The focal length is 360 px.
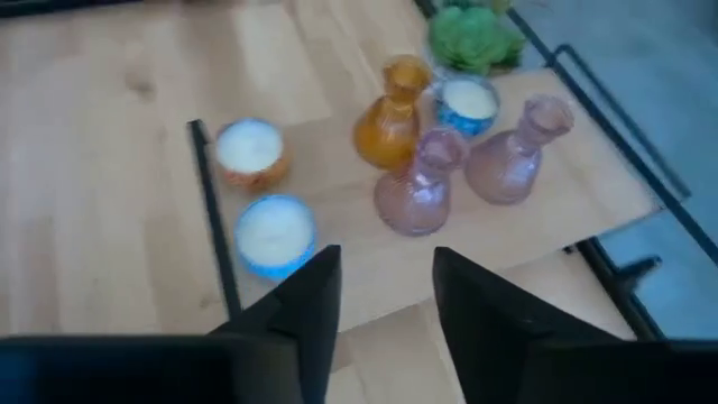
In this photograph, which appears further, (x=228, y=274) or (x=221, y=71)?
(x=221, y=71)

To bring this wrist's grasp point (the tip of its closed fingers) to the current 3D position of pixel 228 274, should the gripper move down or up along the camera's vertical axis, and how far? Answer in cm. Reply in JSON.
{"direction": "down", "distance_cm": 3.3}

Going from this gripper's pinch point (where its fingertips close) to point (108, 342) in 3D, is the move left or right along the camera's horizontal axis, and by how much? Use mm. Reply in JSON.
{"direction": "left", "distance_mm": 35}

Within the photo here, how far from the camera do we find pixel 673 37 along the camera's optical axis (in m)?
2.102

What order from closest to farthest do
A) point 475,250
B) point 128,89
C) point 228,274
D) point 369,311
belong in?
point 228,274, point 369,311, point 475,250, point 128,89

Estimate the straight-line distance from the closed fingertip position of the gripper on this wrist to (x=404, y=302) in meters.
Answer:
0.196

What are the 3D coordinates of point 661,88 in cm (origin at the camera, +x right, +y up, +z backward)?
(160.5, 59.2, -190.7)

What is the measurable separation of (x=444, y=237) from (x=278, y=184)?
0.503 feet

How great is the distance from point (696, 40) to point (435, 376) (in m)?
2.771

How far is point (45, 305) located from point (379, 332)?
36.7 cm

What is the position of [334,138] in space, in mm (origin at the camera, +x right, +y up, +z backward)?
(-22, 60, -353)

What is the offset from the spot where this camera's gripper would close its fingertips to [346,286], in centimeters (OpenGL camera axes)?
(-2.0, -5.1, -18.3)

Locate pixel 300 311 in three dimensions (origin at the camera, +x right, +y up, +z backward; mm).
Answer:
(-10, -20, -66)

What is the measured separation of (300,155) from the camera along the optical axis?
340 mm

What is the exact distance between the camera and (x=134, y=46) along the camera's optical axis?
1.839 ft

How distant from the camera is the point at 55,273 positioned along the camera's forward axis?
16.06 inches

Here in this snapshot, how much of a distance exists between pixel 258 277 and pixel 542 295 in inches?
14.29

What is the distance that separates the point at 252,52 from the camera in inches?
22.93

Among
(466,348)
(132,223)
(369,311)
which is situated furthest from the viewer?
(132,223)

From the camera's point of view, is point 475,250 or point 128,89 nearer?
point 475,250

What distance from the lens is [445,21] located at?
0.435 m

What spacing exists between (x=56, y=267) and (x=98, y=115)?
0.216 meters

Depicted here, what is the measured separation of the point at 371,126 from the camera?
0.328 meters

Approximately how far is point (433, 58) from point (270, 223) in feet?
0.977

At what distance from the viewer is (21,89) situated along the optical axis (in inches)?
19.92

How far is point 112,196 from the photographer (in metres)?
0.454

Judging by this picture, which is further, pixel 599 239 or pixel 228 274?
pixel 599 239
